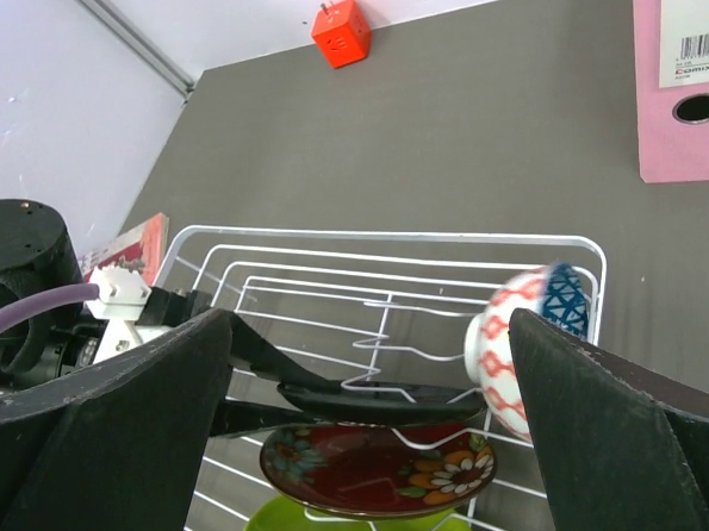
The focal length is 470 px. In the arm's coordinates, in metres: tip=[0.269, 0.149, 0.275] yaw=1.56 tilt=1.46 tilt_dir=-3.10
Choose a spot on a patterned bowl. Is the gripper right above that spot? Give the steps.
Patterned bowl: pixel (549, 292)
Where the gripper would land: (531, 453)
Gap right in the picture ~ 0.045 m
Gap up in the picture ~ 0.073 m
Picture right, in the arm's axes = (cos(yaw), sin(yaw)) = (cos(1.56), sin(1.56)) = (0.011, 1.000)
Picture up, in the arm's axes = (-sin(yaw), cos(yaw)) = (-1.000, 0.011)
Move = gap right * picture right + gap up * picture up = 0.045 * (0.011, 1.000) + 0.073 * (-1.000, 0.011) = (-0.073, 0.046) m
New position = tip + move = (0.269, 0.149) + (-0.073, 0.046) = (0.196, 0.195) m
Distance to move = sqrt((-0.073)**2 + 0.046**2) = 0.086 m
Lined up (within 0.02 m)? 0.086 >= 0.02, so no
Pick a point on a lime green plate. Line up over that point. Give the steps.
Lime green plate: pixel (281, 518)
Where the gripper would land: (531, 453)
Gap right in the picture ~ -0.159 m
Gap up in the picture ~ -0.042 m
Picture right, in the arm's axes = (cos(yaw), sin(yaw)) = (cos(1.56), sin(1.56)) = (0.011, 1.000)
Picture up, in the arm's axes = (-sin(yaw), cos(yaw)) = (-1.000, 0.011)
Move = gap right * picture right + gap up * picture up = -0.159 * (0.011, 1.000) + (-0.042) * (-1.000, 0.011) = (0.040, -0.159) m
New position = tip + move = (0.269, 0.149) + (0.040, -0.159) = (0.309, -0.010) m
Distance to move = sqrt(0.040**2 + (-0.159)**2) = 0.164 m
Lined up to begin with (within 0.02 m)? 0.164 >= 0.02, so no
